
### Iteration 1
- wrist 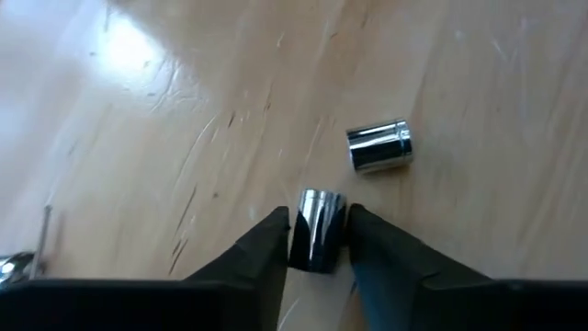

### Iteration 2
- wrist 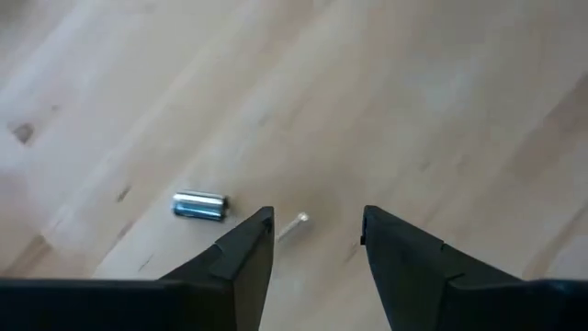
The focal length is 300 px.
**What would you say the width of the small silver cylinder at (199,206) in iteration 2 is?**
1.5 cm.

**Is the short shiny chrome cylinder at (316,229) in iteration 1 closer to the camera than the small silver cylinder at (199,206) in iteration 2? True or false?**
True.

